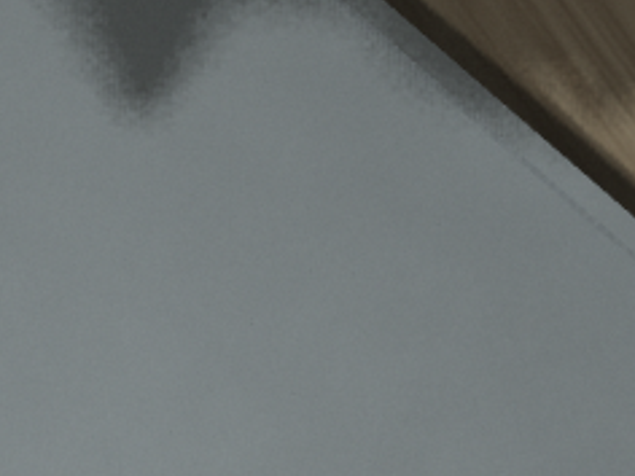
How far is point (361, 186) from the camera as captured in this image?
24.6 cm

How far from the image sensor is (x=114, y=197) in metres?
0.239

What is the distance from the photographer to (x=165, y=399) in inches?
9.73

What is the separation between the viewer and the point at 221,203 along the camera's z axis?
9.55 inches

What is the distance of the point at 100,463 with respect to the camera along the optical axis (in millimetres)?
247

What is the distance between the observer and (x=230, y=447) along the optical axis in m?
0.251

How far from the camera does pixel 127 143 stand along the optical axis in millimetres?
238
